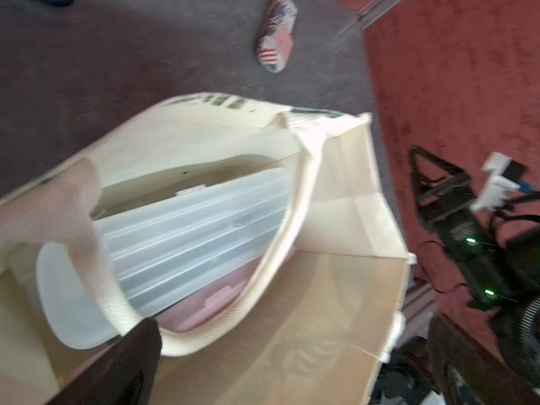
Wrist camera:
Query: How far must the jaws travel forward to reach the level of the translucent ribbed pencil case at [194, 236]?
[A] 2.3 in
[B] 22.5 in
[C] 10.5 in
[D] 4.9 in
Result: [D] 4.9 in
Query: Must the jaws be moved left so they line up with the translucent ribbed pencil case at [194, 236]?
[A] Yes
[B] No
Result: [A] Yes
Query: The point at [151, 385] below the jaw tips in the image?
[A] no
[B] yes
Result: [B] yes
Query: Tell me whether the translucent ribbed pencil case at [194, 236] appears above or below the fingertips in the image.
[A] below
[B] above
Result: [B] above
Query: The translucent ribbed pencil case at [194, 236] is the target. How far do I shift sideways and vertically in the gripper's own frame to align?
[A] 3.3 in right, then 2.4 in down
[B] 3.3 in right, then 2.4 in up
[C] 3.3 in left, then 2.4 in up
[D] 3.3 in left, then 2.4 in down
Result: [D] 3.3 in left, then 2.4 in down
